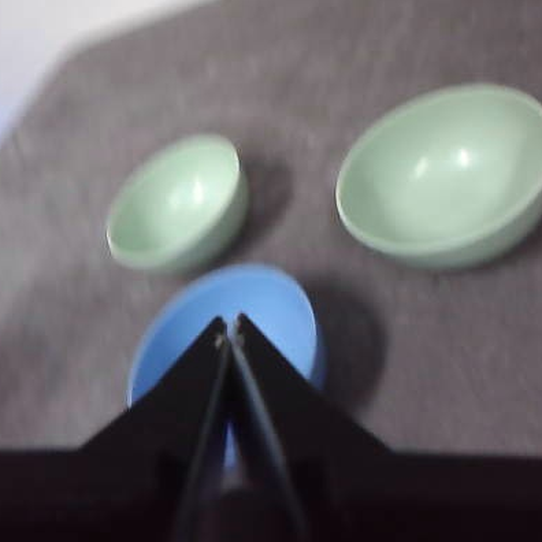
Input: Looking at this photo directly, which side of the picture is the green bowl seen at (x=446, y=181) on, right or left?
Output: right
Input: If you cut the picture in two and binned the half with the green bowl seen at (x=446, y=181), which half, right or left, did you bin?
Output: right
